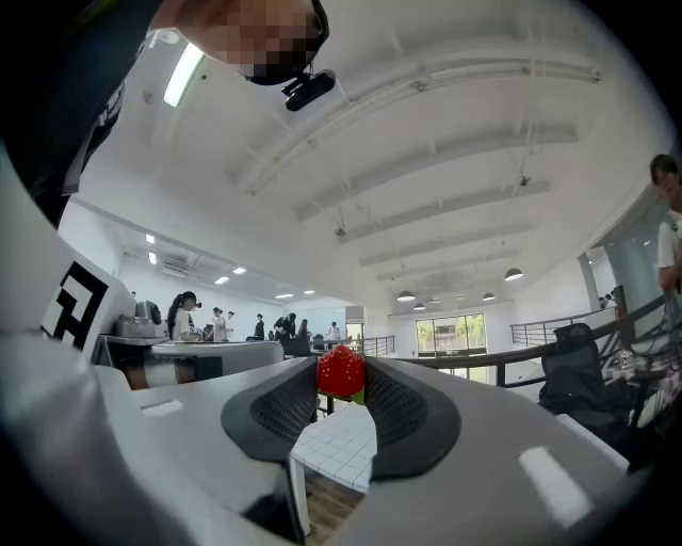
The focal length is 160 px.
Which of the strawberry seen at <341, 370> or the spot at pixel <245, 192> is the shorter distance from the camera? Tell me briefly.
Looks like the strawberry seen at <341, 370>.
The spot at pixel <422, 180> — depth (cm)? Tell me briefly.
Close to 257 centimeters.
From where the camera is, is the spot at pixel <252, 222> the more distant one compared to the spot at pixel <423, 259>? True or false?
false
What's the as-the-crow-flies distance from the spot at pixel <245, 192> to the strawberry seen at <341, 370> (cm)? Tell me briefly.
Best guess: 318 centimeters.
